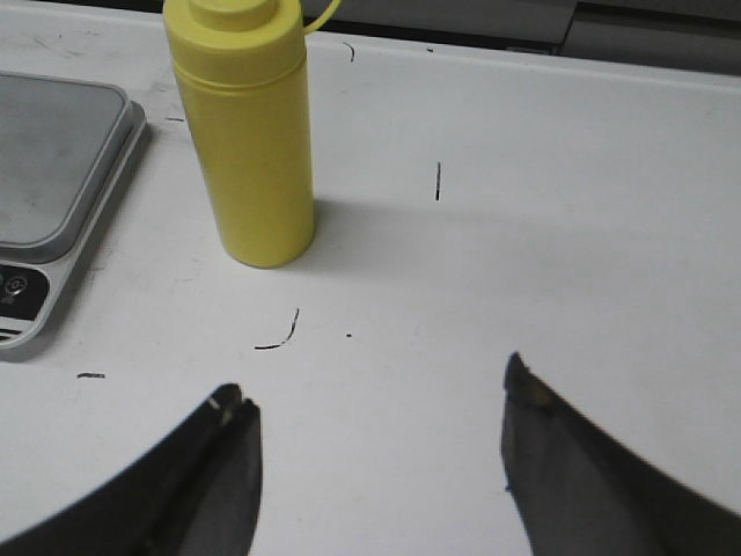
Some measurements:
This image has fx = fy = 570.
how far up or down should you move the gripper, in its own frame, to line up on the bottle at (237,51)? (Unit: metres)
up by 0.070

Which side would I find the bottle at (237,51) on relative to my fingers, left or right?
left

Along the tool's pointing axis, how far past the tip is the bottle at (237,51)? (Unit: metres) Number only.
0.162

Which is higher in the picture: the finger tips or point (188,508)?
the finger tips

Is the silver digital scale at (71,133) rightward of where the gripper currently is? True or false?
false

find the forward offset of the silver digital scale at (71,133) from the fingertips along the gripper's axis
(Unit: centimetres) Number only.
28.7

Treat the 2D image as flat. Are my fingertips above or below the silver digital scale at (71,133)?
below

